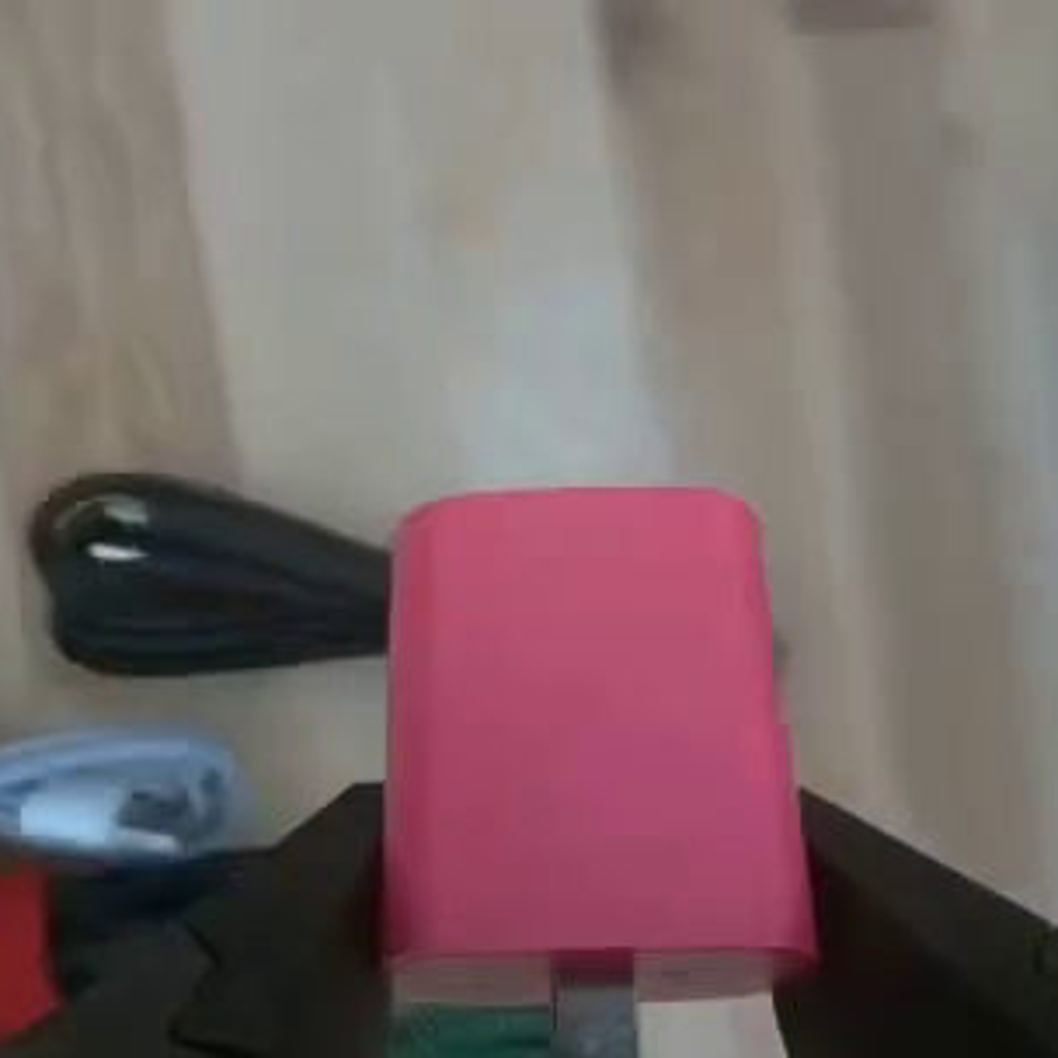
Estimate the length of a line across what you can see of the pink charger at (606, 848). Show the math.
Actual span ≈ 3.2 cm
Edges: (386, 855), (803, 843)
Span in the image = √((803 − 386)² + (855 − 843)²) = 417 px
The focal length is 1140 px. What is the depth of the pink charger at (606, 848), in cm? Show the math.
Depth = focal length × actual span ÷ span in the image = 1140 × 3.2 ÷ 417 = 8.7 cm
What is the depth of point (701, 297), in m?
0.244
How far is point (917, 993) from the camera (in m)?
0.073
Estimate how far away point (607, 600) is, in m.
0.092
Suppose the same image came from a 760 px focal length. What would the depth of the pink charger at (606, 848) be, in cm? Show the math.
Depth = focal length × actual span ÷ span in the image = 760 × 3.2 ÷ 417 = 5.8 cm
